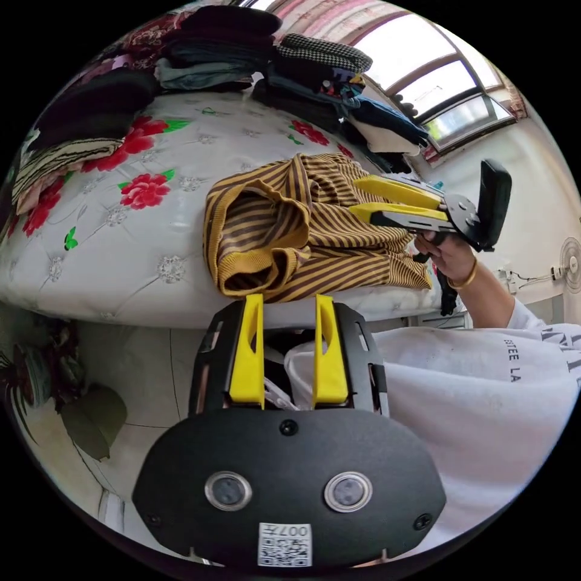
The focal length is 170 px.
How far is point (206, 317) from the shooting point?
19.3cm

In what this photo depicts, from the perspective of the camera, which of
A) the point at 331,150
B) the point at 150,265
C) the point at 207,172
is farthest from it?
the point at 331,150

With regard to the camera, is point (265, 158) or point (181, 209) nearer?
point (181, 209)

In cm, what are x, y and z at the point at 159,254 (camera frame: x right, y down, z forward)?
(-15.7, -4.8, 16.1)

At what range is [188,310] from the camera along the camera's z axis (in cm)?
18.0

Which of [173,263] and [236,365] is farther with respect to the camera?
[173,263]

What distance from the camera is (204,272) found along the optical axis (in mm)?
185

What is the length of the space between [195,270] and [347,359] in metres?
0.186

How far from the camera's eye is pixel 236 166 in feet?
0.787

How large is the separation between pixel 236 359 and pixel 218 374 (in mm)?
11

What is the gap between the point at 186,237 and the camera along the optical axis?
0.181 m

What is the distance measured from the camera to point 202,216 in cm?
19.6

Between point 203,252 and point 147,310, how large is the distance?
0.321 ft

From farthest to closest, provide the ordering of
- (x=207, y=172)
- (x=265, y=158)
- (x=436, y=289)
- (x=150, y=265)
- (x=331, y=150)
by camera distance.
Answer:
(x=436, y=289) → (x=331, y=150) → (x=265, y=158) → (x=207, y=172) → (x=150, y=265)

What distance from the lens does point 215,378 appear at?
6.5 centimetres

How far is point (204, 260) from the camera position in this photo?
0.183 m

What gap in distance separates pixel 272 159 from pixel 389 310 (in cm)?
43.4

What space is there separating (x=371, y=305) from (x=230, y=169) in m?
0.372

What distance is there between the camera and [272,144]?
0.965ft

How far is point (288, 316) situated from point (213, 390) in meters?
0.173

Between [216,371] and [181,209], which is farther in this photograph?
[181,209]

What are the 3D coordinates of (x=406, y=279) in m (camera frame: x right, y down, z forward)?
(0.300, -0.044, 0.391)

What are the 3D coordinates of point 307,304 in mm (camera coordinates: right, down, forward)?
(20, 12, 240)
